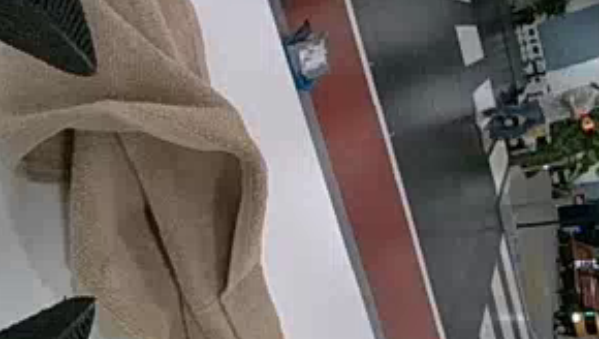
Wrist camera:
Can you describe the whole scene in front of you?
Two dark, ridged gripper fingers show at the left edge, near a folded tan cloth on a white surface. Past the edge of that surface are a reddish strip with a small blue and whitish item on it, and a dark grey floor with white markings. The far right is blurry and cluttered, with some greenery and orange or yellow items, and the view appears turned on its side.
What's the camera's distance to the towel at pixel (135,116)?
21 cm
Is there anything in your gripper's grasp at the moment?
No, your gripper's dark fingers look open, with a tan cloth lying close by.
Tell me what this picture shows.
A crumpled tan cloth lies on a white surface, with a red strip, a grey floor with white markings and a cluttered background off to the right.
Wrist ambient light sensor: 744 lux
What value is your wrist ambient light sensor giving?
It is giving 744 lux.
